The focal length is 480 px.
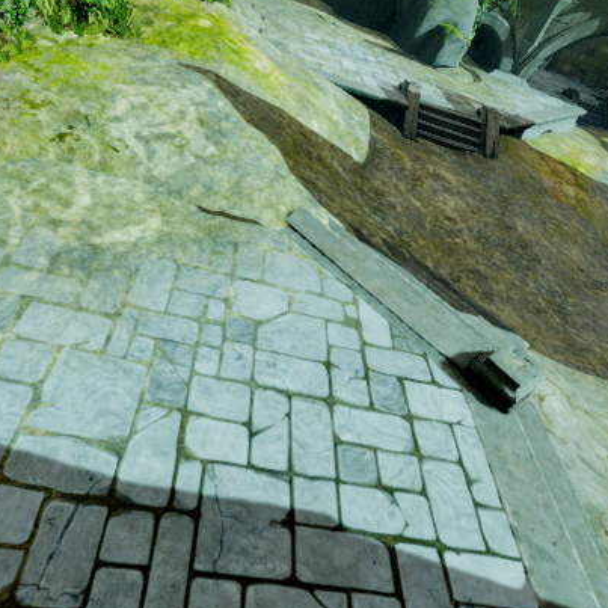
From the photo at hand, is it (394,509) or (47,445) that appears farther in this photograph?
(394,509)

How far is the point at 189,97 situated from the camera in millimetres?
8408

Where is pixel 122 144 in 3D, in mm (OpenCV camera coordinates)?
(-2914, -2581, 7411)

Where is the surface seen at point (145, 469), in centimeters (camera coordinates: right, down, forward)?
(-138, 141, 421)

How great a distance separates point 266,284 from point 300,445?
92.6 inches

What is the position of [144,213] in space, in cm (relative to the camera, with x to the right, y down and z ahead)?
(-230, -131, 670)

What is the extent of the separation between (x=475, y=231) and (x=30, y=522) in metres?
11.2

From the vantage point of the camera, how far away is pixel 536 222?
14037 millimetres

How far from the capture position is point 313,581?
4078mm

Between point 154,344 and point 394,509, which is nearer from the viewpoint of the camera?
point 394,509

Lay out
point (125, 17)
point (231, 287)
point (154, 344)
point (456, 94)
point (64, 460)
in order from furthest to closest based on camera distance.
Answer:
1. point (456, 94)
2. point (125, 17)
3. point (231, 287)
4. point (154, 344)
5. point (64, 460)

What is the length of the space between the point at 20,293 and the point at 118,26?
6751mm

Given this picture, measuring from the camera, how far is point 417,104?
51.0ft

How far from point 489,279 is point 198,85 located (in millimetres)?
7346

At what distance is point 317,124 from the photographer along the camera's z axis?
11501 mm

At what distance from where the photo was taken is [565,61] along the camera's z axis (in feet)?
101

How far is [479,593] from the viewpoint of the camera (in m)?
4.50

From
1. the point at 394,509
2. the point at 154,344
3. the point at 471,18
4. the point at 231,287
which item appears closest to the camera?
the point at 394,509

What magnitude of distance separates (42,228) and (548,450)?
6.72m

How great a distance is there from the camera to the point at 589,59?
30862 millimetres

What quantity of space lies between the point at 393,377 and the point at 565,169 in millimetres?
16401

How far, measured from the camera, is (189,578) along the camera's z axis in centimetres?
377

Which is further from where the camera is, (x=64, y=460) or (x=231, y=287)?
(x=231, y=287)
